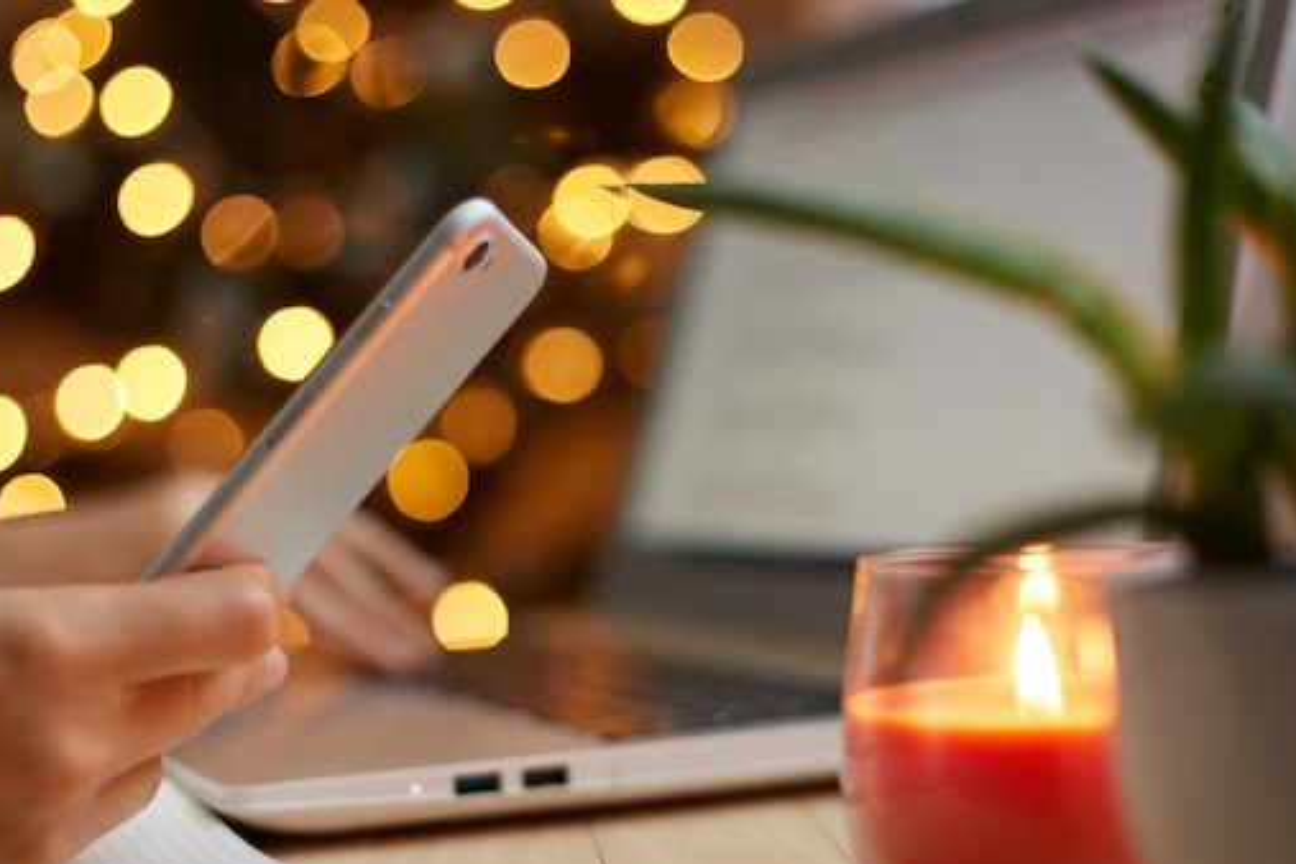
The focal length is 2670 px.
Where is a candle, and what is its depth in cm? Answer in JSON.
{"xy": [993, 745], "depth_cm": 54.8}
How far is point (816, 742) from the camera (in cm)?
70.8
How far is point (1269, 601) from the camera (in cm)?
46.6
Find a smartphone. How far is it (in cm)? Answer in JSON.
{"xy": [371, 394], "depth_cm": 62.2}
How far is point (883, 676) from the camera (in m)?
0.568
